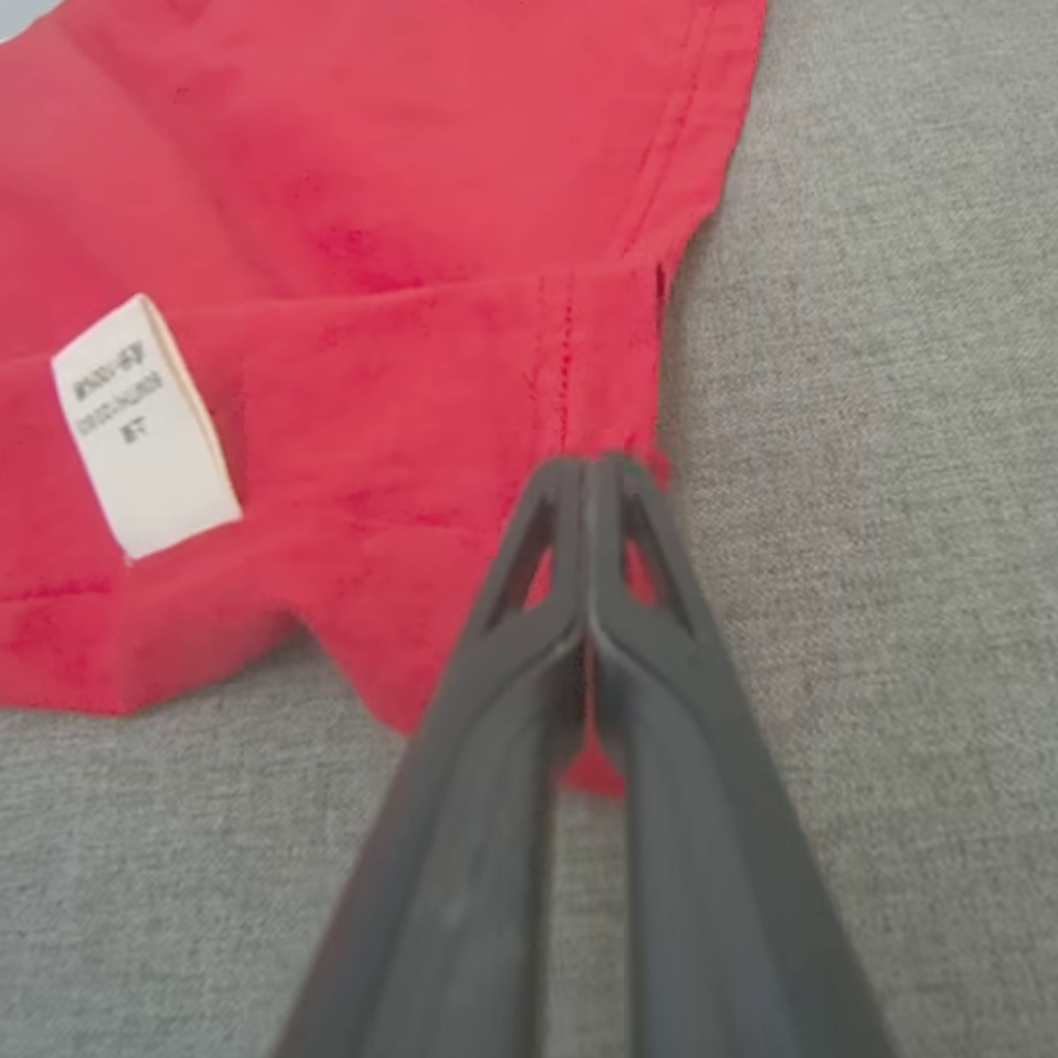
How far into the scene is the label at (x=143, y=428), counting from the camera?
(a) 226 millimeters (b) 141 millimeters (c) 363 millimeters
(b)
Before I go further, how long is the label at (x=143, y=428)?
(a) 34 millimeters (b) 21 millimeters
(a)
